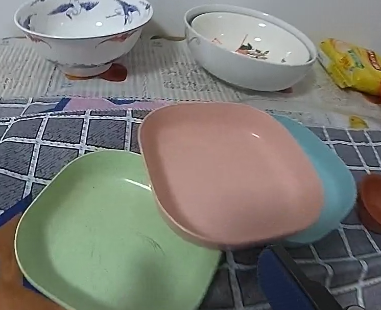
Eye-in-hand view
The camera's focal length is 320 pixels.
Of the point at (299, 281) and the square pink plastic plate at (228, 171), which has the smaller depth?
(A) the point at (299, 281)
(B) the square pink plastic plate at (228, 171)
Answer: A
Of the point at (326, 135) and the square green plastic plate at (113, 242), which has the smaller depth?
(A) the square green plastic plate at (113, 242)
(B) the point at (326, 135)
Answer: A
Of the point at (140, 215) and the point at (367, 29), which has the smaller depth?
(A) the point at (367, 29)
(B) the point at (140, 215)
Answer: B
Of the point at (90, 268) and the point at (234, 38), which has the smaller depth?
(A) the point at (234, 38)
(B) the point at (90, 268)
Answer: B
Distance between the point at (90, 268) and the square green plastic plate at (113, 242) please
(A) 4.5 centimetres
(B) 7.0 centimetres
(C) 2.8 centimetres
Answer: C
